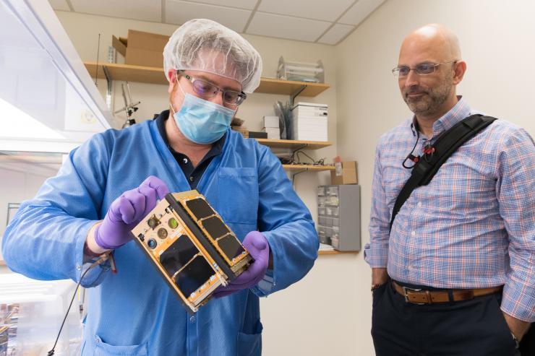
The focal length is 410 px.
sensor-to-spot at x=188, y=237 distance	64.2 cm.
the eyeglasses at x=214, y=90 distance from viewpoint	88.5 cm.
depth of the spot at x=82, y=241	66.3 cm.
depth difference (the blue surgical face mask at x=202, y=119 farther than the purple nitrile glove at x=129, y=212)	20.9 cm.
measured depth of the cardboard box at x=142, y=48	199.8 cm.
the wall-mounted wooden shelf at x=160, y=79 z-depth	212.0 cm.
camera-to-spot at x=504, y=157 distance	104.9 cm.
